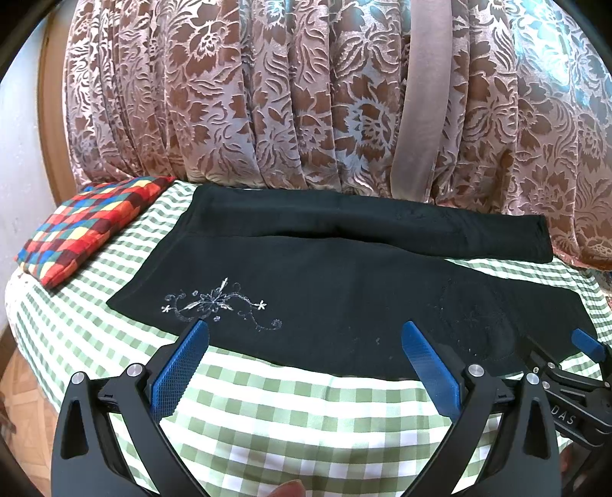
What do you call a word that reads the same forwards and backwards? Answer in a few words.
A palindrome
Compute the depth of the spot at column 168, row 396 in camera coordinates. In millimeters, please. Just the number.
64
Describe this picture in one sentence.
A pair of gripper arms with blue pads reaches over a green-and-white checked cloth where a black garment with floral embroidery is laid out, with a colourful checked cushion to the left and shiny brown patterned curtains behind.
Does the spot at column 296, row 114 fall at a range of less than 1000 millimetres from the camera? (Y/N)
Y
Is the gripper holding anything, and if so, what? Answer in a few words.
Nothing; its jaws are empty.
What's the camera-distance offset of the black pants near column 343, row 290 beyond the checked tablecloth near column 306, row 413, in millimeters? Just the number.
104
Distance of the spot at column 193, row 224 from the lens, in millimeters? Just the number.
397
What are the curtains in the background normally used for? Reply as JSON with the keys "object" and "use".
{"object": "curtains", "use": "covering a window to block light and give privacy"}
